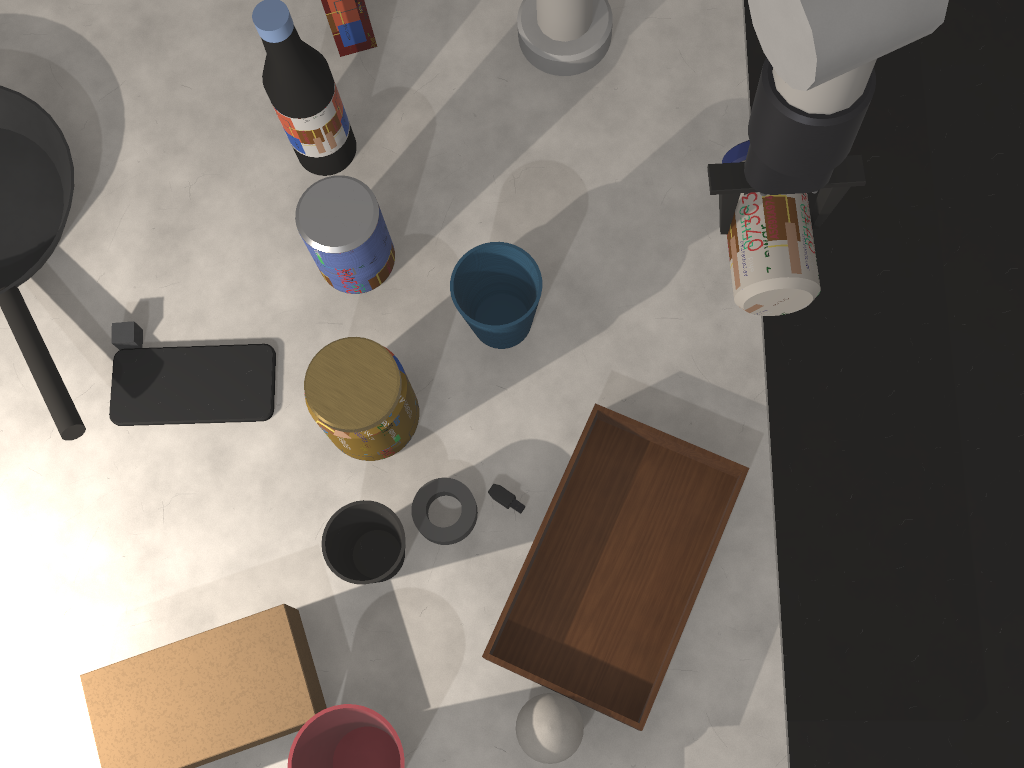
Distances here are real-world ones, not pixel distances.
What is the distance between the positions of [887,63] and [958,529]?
76.4cm

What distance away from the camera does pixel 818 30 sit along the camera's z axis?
0.605 meters

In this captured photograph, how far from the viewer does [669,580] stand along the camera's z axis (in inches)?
41.38

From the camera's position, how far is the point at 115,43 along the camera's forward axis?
4.039ft

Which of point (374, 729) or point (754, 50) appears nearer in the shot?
point (374, 729)

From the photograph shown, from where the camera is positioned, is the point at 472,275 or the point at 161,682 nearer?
the point at 161,682

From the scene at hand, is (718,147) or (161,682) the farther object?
(718,147)

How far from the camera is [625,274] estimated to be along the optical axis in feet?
3.724

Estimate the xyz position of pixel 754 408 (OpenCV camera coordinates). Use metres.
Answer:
(0.221, 0.022, 1.093)

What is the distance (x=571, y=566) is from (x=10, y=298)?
22.49 inches

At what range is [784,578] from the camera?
1732mm

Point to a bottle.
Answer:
(303,93)

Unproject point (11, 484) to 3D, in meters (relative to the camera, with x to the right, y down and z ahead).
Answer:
(-0.462, 0.093, 1.106)

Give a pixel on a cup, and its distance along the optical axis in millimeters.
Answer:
[364, 543], 1072 millimeters

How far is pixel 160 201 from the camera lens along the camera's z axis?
117.9 centimetres

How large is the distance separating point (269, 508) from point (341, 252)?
0.243m

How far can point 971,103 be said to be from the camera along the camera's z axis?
192.6 centimetres

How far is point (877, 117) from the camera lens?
1927mm

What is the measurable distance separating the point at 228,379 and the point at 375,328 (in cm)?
14.4
